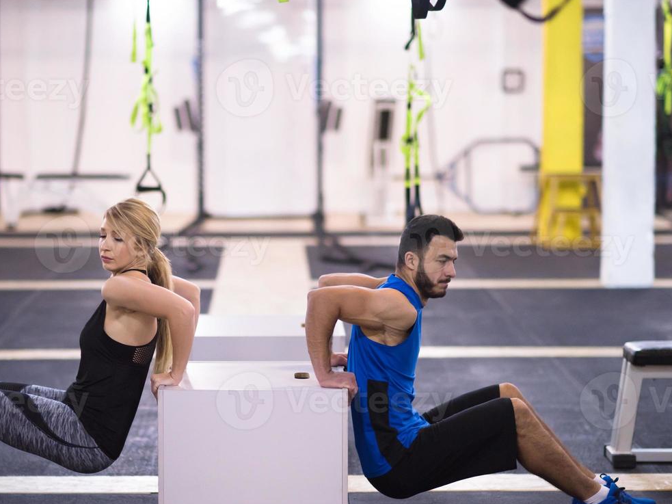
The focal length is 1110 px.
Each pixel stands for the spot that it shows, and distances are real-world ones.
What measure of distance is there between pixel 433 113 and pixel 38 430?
1107 cm

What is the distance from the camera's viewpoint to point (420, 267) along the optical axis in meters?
3.36

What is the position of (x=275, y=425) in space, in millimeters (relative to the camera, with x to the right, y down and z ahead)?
(-180, 513, 3267)

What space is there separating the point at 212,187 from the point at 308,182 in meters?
1.22

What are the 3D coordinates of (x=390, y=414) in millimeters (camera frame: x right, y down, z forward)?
(163, 492, 3357)

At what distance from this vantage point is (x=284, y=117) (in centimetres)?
1401

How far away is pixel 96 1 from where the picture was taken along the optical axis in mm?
13807

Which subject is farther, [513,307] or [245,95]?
[245,95]

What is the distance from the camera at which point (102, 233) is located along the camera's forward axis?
3323mm

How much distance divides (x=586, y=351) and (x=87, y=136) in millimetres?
8969

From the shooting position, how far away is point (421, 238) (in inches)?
132

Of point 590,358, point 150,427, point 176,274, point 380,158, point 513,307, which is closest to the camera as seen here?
point 150,427

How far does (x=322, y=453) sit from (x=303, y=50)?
1102 centimetres

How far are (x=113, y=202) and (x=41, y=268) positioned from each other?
4082 mm

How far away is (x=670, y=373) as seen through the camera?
14.1ft

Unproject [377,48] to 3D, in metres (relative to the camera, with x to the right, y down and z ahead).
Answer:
(0.51, -2.55, 13.98)

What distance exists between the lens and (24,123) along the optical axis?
1391 centimetres

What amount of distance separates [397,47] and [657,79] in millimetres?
3219

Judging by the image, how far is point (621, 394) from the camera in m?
4.36

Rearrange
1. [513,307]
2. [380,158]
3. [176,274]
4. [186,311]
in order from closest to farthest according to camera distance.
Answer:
[186,311], [513,307], [176,274], [380,158]

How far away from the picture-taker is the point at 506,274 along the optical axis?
31.3ft

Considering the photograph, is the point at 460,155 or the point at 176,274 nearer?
the point at 176,274
